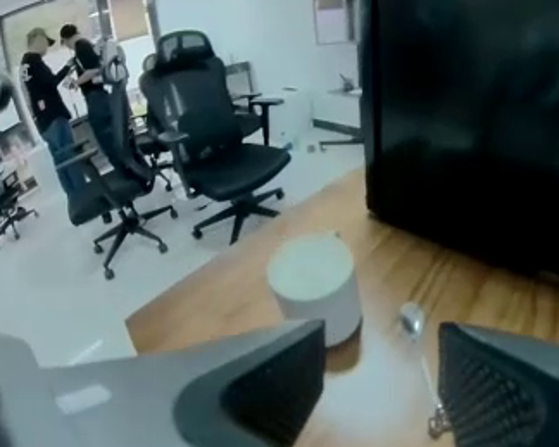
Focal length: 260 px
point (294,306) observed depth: 22.8 cm.
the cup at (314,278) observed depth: 23.6 cm.
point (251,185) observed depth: 131.6 cm.
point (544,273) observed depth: 22.9 cm.
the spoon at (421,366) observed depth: 22.3 cm.
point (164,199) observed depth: 236.5 cm.
